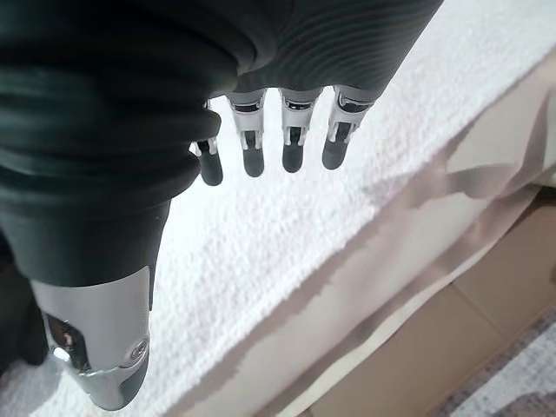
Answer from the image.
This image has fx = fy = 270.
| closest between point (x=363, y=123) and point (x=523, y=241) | point (x=363, y=123) |
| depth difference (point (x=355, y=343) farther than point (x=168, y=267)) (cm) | 4.0 |
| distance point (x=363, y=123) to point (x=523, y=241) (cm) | 21.2 |
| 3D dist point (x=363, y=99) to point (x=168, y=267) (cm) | 20.0 |
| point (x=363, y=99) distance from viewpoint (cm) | 10.9 |
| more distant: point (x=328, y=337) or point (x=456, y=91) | point (x=328, y=337) |
